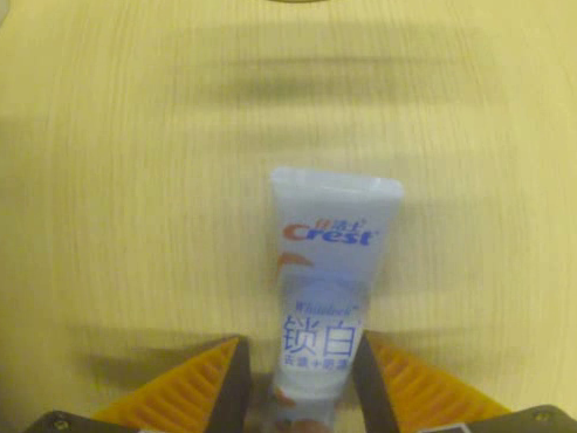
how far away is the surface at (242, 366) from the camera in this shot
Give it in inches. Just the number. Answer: 5.5
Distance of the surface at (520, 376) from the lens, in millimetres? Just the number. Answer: 154
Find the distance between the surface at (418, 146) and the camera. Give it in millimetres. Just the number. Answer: 162
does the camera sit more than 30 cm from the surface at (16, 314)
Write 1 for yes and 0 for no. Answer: 0
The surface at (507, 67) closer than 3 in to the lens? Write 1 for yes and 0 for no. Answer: 0
